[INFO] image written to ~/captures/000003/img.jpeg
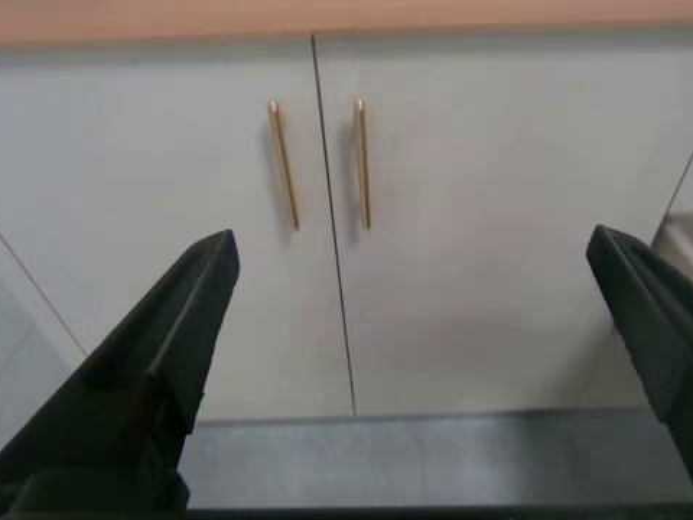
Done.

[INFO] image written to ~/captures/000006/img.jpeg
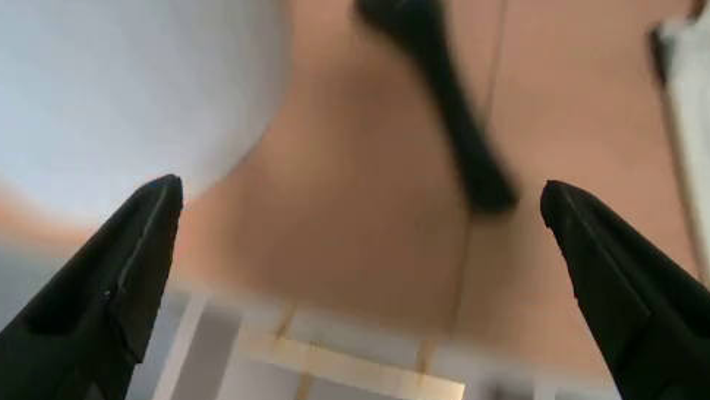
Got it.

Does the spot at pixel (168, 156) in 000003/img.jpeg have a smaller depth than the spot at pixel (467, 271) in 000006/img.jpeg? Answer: No.
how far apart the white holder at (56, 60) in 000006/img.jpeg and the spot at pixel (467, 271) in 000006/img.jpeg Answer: 18.3 cm.
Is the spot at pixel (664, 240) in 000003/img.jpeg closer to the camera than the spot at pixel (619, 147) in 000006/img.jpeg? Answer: No.
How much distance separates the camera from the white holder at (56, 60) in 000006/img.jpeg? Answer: 13.9 cm.
